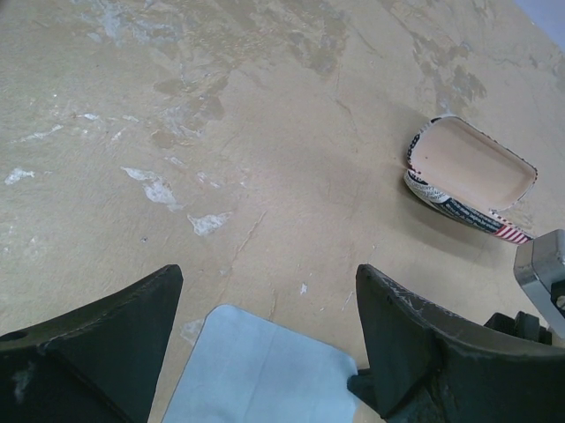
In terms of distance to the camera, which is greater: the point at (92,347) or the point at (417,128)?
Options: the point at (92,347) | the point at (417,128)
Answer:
the point at (417,128)
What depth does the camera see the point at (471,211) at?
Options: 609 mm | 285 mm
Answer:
285 mm
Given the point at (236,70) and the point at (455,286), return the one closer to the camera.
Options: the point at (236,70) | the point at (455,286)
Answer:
the point at (236,70)
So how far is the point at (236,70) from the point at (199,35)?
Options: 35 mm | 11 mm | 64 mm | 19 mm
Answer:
35 mm
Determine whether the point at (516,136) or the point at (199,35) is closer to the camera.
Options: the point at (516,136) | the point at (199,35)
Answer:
the point at (199,35)
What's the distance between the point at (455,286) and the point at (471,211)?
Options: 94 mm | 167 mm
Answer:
94 mm
